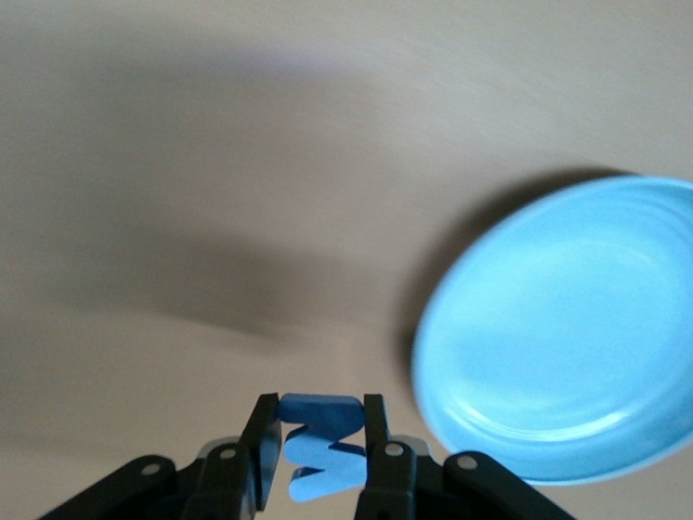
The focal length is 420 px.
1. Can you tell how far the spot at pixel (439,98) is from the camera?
about 19.7 cm
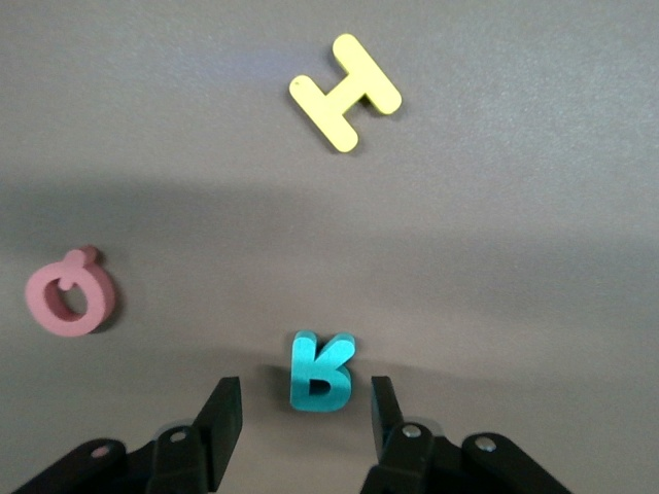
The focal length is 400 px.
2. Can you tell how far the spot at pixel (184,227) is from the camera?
about 16.1 cm
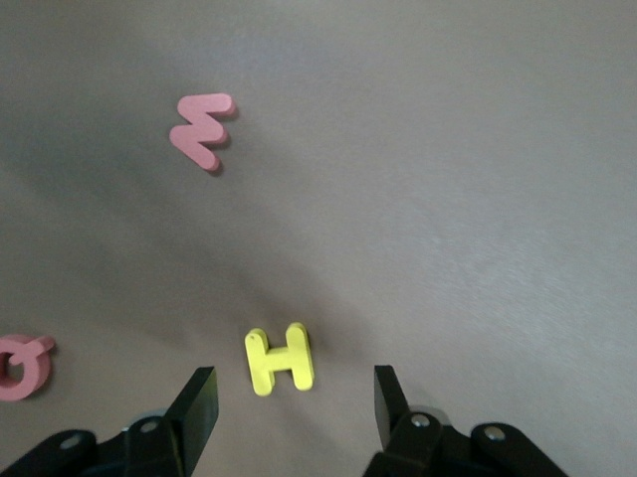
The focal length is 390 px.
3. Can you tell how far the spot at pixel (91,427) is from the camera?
about 20.1 cm
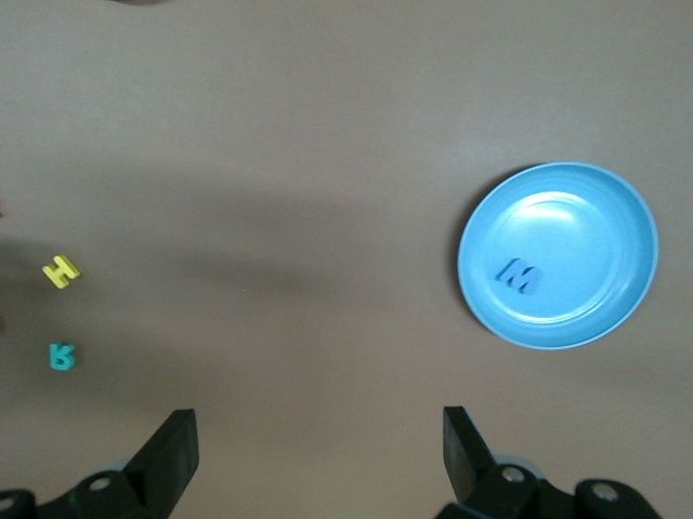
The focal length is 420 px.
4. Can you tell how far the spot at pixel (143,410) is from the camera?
about 53.1 cm
